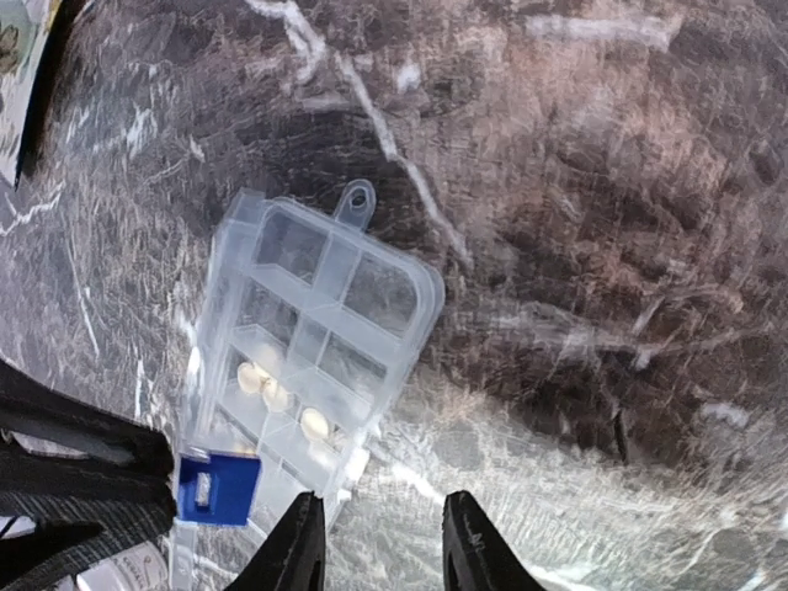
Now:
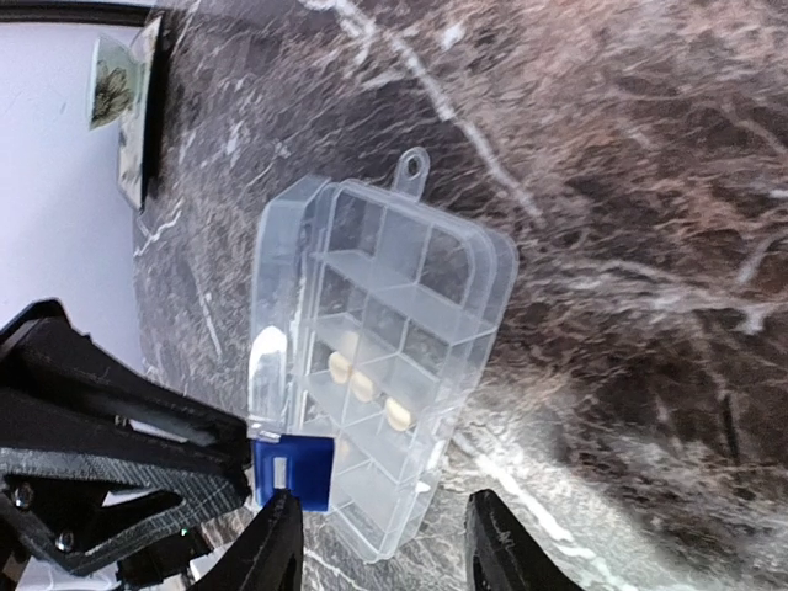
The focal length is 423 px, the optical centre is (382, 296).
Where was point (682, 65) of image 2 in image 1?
[615, 151]
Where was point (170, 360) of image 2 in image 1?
[34, 354]
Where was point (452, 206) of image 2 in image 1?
[383, 235]
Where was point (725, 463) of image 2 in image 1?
[617, 463]
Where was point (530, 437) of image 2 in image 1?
[446, 445]
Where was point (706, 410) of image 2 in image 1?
[601, 423]
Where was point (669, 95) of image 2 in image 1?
[599, 172]
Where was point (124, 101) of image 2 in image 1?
[12, 62]
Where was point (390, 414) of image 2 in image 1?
[307, 425]
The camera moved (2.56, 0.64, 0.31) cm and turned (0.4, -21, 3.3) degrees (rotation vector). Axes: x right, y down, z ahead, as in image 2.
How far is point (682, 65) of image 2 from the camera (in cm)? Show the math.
Match in image 1: (615, 151)
Lens distortion: too large to triangulate
Depth by eye ≈ 6.4 cm
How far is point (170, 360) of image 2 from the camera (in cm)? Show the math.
Match in image 1: (34, 354)
Lens distortion: too large to triangulate
Depth by eye ≈ 40.8 cm
